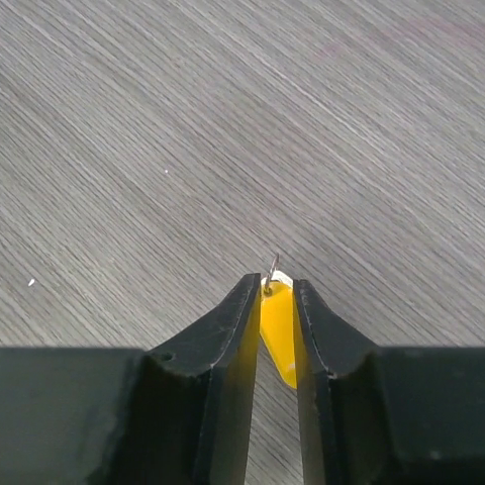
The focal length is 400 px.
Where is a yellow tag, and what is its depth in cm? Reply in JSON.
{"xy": [278, 327], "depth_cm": 16.8}
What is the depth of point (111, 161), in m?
0.191
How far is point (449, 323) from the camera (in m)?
0.178
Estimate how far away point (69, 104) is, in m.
0.199
